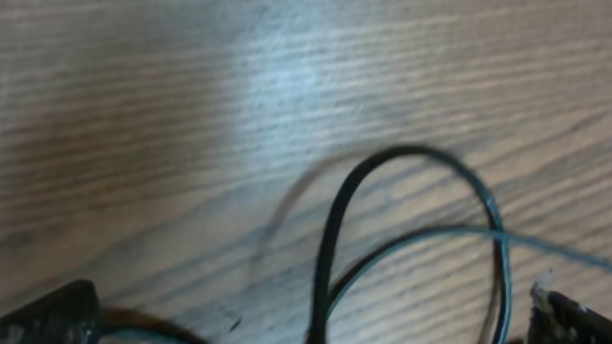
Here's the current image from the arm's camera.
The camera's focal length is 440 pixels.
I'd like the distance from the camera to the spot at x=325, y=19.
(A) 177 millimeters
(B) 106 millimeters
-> A
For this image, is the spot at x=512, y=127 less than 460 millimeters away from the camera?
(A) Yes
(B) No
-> A
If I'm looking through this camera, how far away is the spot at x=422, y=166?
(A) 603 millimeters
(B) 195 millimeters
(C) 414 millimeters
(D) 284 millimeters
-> B
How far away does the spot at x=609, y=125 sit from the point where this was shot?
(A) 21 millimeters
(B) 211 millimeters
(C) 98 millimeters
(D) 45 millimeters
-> B
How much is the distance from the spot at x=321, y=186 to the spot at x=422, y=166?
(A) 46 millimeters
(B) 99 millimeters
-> A
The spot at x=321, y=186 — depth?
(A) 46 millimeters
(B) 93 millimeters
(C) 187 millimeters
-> C
